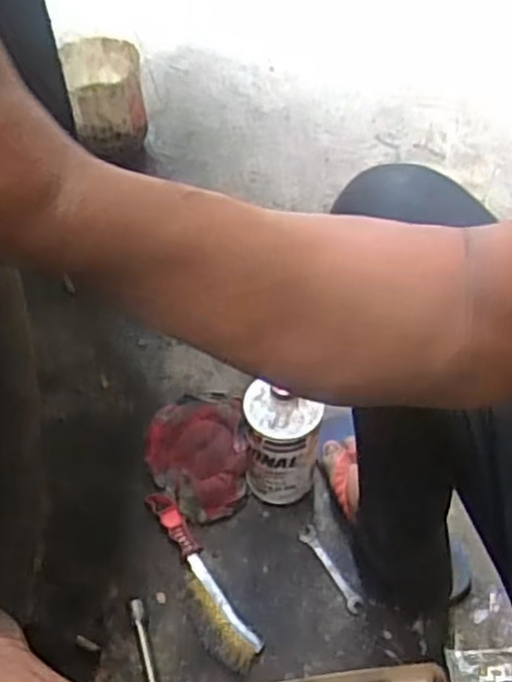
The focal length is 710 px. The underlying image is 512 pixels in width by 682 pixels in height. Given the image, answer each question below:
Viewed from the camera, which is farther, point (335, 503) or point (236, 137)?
point (236, 137)

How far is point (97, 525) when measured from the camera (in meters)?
0.849

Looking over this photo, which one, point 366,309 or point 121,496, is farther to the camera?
point 121,496

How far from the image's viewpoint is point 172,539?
2.757ft

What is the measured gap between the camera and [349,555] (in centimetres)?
83.4

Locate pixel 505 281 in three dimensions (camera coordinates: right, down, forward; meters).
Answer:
(0.113, -0.027, 0.326)

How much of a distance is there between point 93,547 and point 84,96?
0.702 m

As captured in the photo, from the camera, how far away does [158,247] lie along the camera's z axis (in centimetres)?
25.7

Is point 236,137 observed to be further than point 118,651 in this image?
Yes

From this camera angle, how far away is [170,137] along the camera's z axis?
1310 millimetres

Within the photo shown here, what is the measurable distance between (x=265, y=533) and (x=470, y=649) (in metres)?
0.269

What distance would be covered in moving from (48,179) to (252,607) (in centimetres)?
68.1

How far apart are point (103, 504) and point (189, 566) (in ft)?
0.438

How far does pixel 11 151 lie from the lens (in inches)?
8.22

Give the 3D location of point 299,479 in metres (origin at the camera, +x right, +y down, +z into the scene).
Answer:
(0.052, 0.164, 0.832)

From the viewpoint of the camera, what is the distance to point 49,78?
70.6 centimetres

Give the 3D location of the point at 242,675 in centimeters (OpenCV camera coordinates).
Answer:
(-1.5, 35.8, 73.5)

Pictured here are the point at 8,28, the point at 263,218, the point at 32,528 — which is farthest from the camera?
the point at 32,528

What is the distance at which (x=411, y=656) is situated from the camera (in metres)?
0.777

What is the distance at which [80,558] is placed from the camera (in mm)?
834

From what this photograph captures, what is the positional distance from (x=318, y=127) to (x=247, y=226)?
110.2 centimetres

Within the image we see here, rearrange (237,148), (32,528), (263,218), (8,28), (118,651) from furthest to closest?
(237,148) → (32,528) → (118,651) → (8,28) → (263,218)

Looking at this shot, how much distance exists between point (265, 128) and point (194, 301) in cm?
110.4
